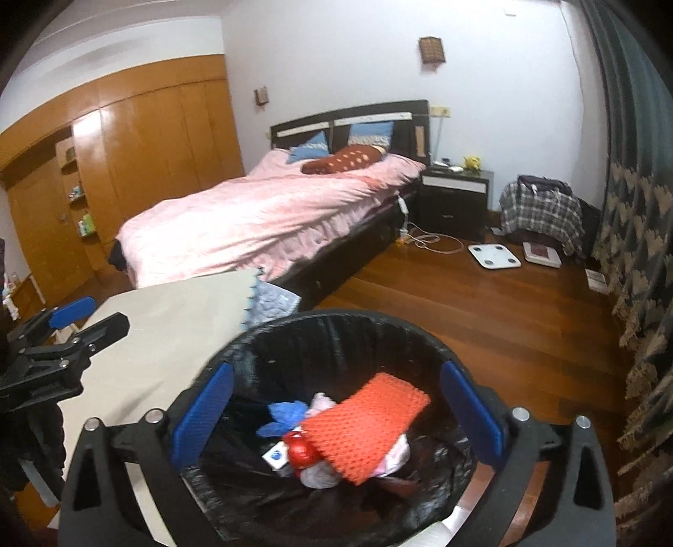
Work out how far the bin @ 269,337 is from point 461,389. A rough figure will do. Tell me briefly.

Best guess: 32 centimeters.

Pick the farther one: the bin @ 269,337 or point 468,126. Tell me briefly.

The more distant is point 468,126.

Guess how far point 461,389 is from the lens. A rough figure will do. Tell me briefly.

That's 9 centimeters.

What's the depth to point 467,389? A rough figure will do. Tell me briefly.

9 centimeters or so.

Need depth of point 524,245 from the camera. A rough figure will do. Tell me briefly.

I'd say 141 centimeters.

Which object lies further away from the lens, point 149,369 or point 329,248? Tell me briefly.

Point 329,248 is deeper.

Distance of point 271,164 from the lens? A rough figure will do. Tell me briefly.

Somewhere near 235 centimeters.

